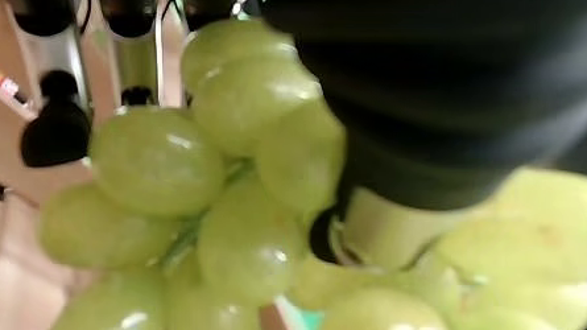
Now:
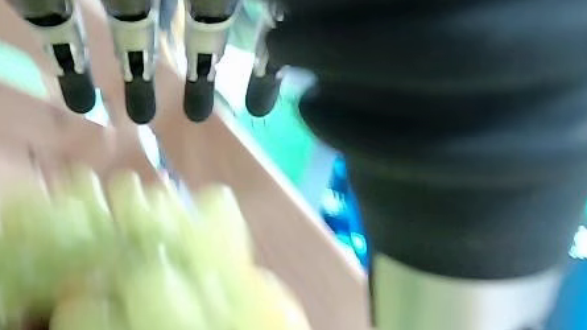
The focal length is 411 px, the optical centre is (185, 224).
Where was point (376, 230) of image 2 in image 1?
on the gripper
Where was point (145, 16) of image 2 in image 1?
on the gripper
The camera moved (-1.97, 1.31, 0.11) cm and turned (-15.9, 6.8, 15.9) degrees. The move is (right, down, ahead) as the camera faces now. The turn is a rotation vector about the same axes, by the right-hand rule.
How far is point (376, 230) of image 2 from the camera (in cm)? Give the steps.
Same point in image 1: it moves with the camera, so can't triangulate
Estimated depth ≈ 7.9 cm
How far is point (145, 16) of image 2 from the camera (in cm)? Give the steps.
Same point in image 1: it moves with the camera, so can't triangulate
Estimated depth ≈ 12.0 cm
